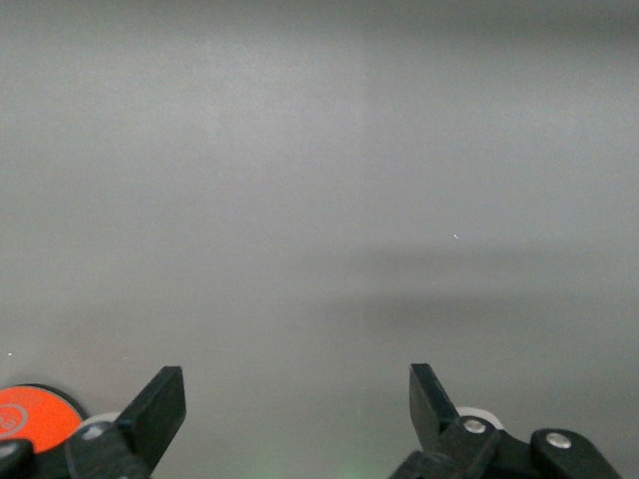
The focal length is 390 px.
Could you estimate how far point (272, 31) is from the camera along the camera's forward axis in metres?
0.510

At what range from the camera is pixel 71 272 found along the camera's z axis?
587 millimetres

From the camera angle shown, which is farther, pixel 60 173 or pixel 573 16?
pixel 60 173

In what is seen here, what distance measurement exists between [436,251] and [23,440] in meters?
0.538

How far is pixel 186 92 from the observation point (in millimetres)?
528

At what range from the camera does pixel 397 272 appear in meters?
0.583

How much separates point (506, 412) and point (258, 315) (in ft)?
1.440

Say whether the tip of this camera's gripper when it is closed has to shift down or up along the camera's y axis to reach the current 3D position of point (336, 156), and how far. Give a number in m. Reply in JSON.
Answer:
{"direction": "up", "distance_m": 0.186}

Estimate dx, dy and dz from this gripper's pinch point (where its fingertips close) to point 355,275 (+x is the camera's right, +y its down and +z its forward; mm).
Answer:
(60, -14, 420)

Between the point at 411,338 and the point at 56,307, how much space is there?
0.558 m

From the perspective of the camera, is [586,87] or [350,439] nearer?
[586,87]

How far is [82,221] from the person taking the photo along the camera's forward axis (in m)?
0.569

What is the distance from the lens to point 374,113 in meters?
0.532

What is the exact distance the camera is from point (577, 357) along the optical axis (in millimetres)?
612

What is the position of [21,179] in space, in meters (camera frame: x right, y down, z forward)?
(-0.436, -0.094, 0.556)

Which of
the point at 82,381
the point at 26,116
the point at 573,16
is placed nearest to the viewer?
the point at 573,16

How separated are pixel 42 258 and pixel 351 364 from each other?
1.651 ft

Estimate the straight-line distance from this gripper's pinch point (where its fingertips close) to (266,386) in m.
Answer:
0.499

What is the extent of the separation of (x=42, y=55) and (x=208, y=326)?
1.450 feet

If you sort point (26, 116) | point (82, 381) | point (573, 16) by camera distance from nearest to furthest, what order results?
point (573, 16), point (26, 116), point (82, 381)

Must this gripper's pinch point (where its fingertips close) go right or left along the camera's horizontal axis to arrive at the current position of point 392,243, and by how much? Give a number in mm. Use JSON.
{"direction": "right", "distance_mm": 114}

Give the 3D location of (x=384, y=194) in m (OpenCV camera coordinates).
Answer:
(0.089, -0.071, 0.557)

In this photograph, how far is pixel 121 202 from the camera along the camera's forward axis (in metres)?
0.562

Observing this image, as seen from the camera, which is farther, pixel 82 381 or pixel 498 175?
pixel 82 381

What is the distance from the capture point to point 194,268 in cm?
58.3

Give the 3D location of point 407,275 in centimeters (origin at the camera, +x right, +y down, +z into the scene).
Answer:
(12.8, 4.8, 58.4)

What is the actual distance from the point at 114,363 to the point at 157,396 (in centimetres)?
58.6
